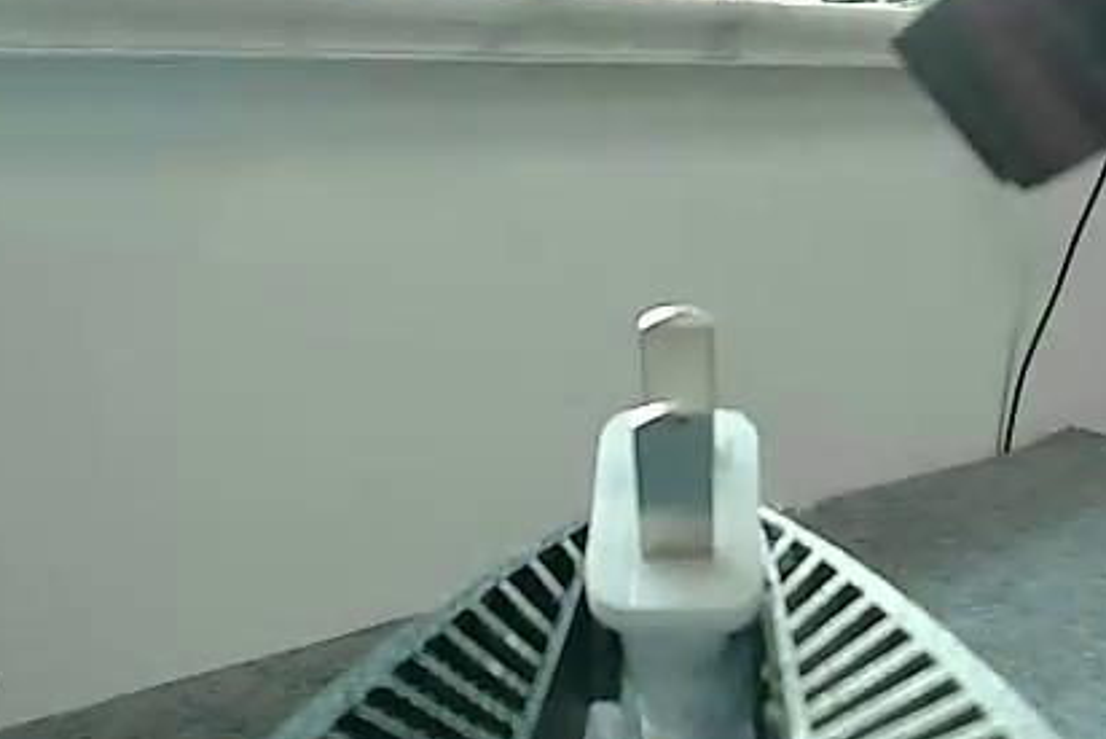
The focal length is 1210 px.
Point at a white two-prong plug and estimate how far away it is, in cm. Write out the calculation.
Position in the image: (677, 536)
Endpoints: (586, 548), (763, 548)
Apparent span = 763 - 586 = 177 px
Real span ≈ 1.7 cm
Distance from the camera = focal length × real span / apparent span = 1210 × 1.7 / 177 = 11.6 cm
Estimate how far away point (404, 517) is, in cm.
52.3
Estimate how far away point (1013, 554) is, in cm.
59.9
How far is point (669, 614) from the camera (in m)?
0.112
